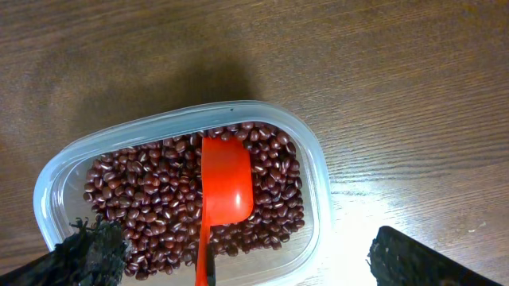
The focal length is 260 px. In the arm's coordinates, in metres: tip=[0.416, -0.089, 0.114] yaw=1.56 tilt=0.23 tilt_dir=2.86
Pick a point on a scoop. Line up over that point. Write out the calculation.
Scoop: at (227, 185)
Spot straight below the gripper: (246, 183)
Error right in the picture ≈ -0.011 m
Error up in the picture ≈ 0.000 m
Picture right, in the arm's axes = (cos(yaw), sin(yaw)) = (cos(1.56), sin(1.56)) = (0.011, 1.000)
Picture up, in the arm's axes = (-sin(yaw), cos(yaw)) = (-1.000, 0.011)
Move = error right · picture right + error up · picture up = -0.011 · (0.011, 1.000) + 0.000 · (-1.000, 0.011) = (0.000, -0.011) m
Target = tip + move = (0.416, -0.089) + (0.000, -0.011) = (0.416, -0.100) m
Length of the move = √(0.000² + (-0.011)²) = 0.011 m
Already lined up (within 0.02 m)? 0.011 < 0.02, so yes
